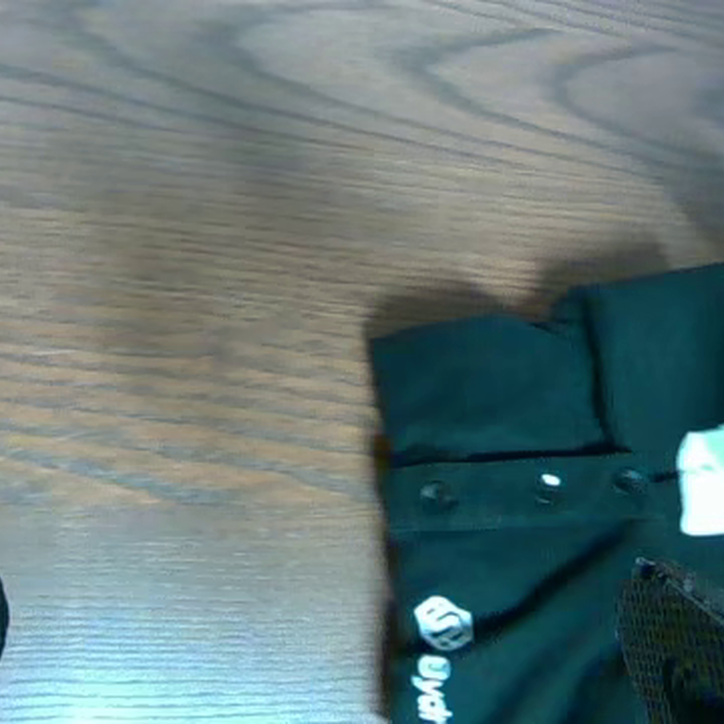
the logo @ (x=445, y=632) width estimate: 23 mm.
Distance (the logo @ (x=445, y=632), the fabric @ (x=539, y=413)): 102 mm.
